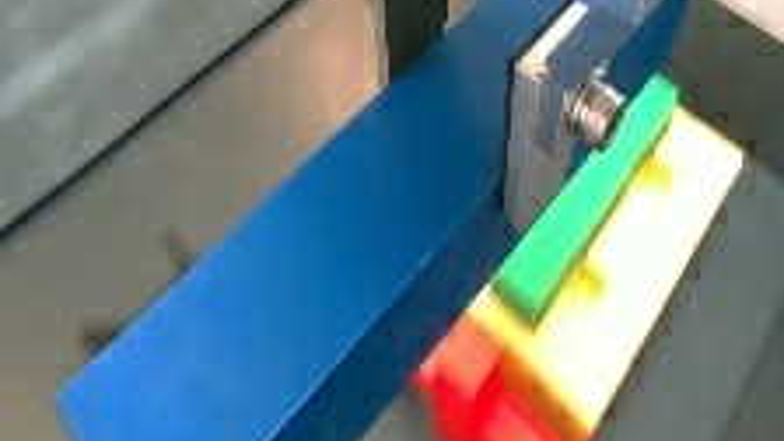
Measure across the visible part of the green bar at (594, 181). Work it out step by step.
Physical span ≈ 20.4 cm
Edges: (511, 307), (664, 77)
Apparent span = √((664 - 511)² + (307 - 77)²) = 276 px
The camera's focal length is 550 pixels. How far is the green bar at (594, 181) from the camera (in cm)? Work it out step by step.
Distance = focal length × physical span / apparent span = 550 × 20.4 / 276 = 40.7 cm
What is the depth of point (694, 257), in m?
0.468
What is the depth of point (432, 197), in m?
0.126
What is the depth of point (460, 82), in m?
0.142
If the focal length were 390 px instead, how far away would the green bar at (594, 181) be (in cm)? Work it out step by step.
Distance = focal length × physical span / apparent span = 390 × 20.4 / 276 = 28.8 cm
